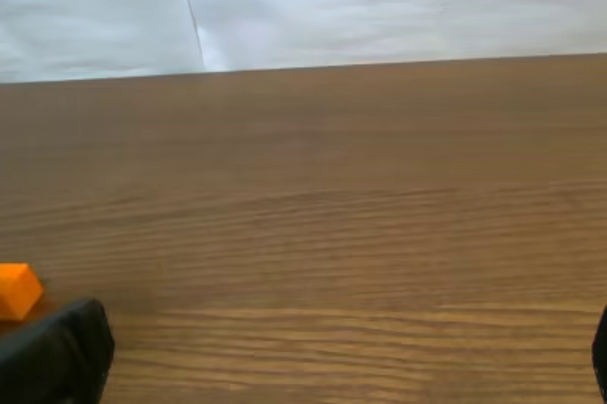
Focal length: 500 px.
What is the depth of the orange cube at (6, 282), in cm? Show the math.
Actual span ≈ 3.8 cm
Edge pixels: (6, 262), (6, 320)
Span in the image = 320 - 262 = 58 px
Depth = focal length × actual span / span in the image = 500 × 3.8 / 58 = 32.8 cm
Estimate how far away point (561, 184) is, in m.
0.41
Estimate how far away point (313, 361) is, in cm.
28.8
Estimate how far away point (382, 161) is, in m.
0.45
